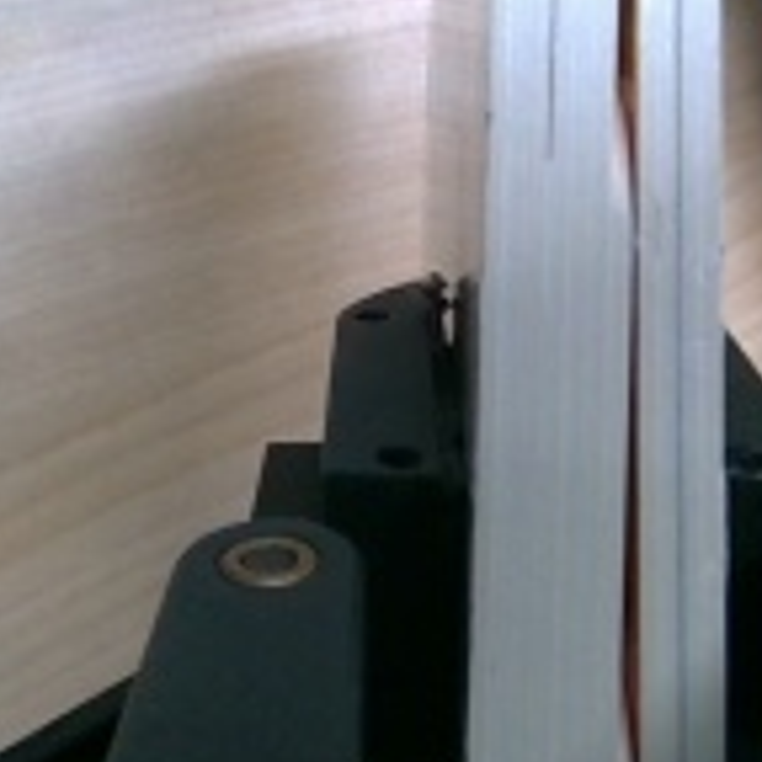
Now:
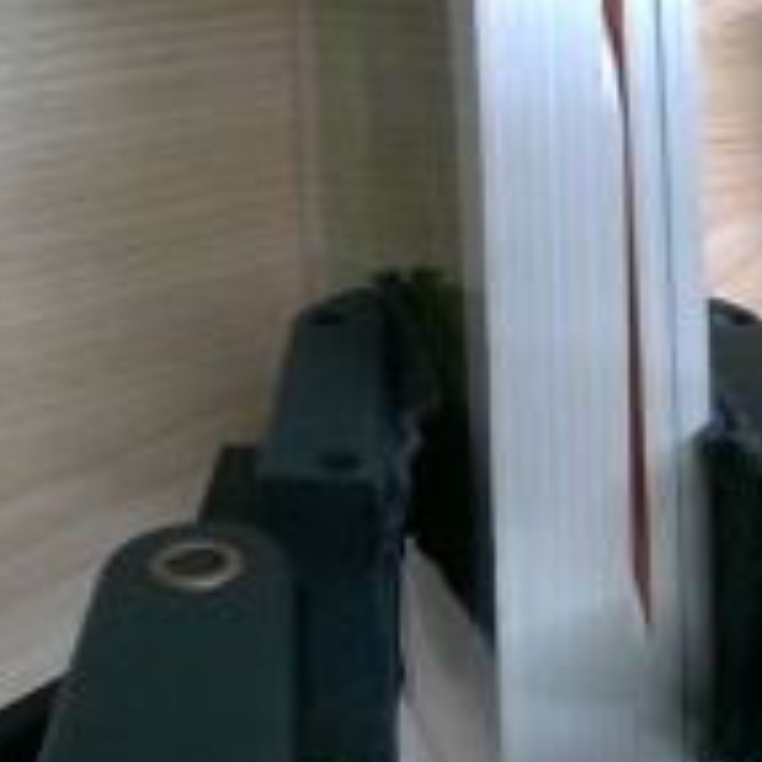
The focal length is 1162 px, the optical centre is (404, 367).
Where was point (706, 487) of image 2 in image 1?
moved
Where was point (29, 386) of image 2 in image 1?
[60, 354]
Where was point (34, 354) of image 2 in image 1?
[62, 328]
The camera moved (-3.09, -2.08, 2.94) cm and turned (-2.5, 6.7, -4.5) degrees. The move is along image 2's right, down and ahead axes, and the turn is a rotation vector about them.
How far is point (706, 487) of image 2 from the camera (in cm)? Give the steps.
In image 1: it moved, so can't triangulate
Depth ~ 8.6 cm
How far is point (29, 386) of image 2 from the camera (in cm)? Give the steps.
In image 1: (60, 354)
Lens distortion: small
With the camera's turn undone = (60, 354) rotated by (2.5, -6.7, 4.5) degrees = (-90, 268)
Disparity in x = -90 - 29 = -119 px
Pixels from centre = -90 - 404 = -494 px
Depth = (focal length * move right - pixels from centre * move ahead) / disparity = (1162 * (-3.09) - (-494) * 2.94) / (-119) = (-3590.58 - (-1452.36)) / (-119) = -2138.22 / (-119) = 18.0 cm
